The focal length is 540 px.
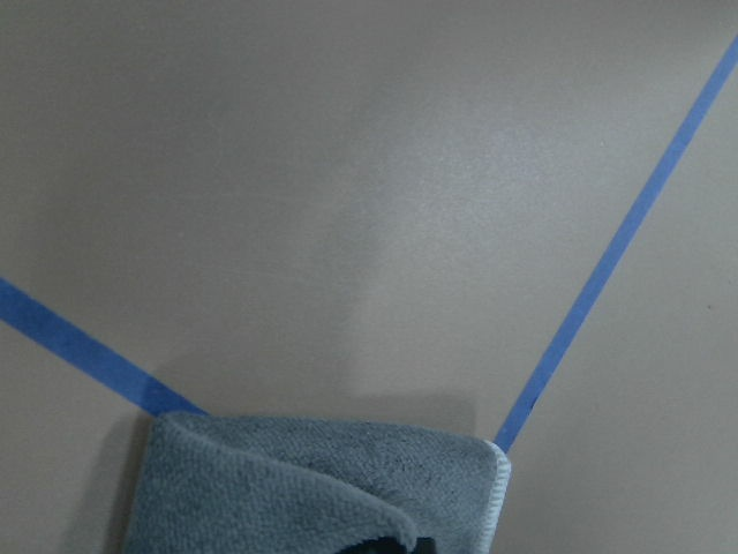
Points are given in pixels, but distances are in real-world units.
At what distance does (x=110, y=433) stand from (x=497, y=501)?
150 mm

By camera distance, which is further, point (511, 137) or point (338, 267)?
point (511, 137)

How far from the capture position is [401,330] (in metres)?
0.219

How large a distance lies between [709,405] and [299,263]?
0.245 m

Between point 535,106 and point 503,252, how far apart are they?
68 millimetres

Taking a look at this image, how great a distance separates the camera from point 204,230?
188 mm

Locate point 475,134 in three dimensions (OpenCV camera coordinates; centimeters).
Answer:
(4.6, -6.2, 22.9)

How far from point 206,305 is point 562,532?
19.8cm

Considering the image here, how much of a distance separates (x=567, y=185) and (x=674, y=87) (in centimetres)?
8.7

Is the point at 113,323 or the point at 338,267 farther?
the point at 338,267

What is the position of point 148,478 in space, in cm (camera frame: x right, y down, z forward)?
(-7.1, 6.4, 17.2)

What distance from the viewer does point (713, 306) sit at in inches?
11.48

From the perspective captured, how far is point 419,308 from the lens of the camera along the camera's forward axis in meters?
0.222

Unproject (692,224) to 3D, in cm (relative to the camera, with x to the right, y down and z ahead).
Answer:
(17.1, -2.9, 28.3)

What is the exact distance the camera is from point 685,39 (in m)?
0.276

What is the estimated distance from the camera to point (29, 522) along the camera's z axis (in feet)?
0.556

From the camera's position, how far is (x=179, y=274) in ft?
0.607

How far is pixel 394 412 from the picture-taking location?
219 mm

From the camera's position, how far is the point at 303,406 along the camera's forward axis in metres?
0.204

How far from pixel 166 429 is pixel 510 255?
156 millimetres

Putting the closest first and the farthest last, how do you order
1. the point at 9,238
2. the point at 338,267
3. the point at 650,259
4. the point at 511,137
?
the point at 9,238
the point at 338,267
the point at 511,137
the point at 650,259

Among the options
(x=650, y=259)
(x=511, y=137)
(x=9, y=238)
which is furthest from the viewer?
(x=650, y=259)

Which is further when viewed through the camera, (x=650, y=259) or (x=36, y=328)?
(x=650, y=259)
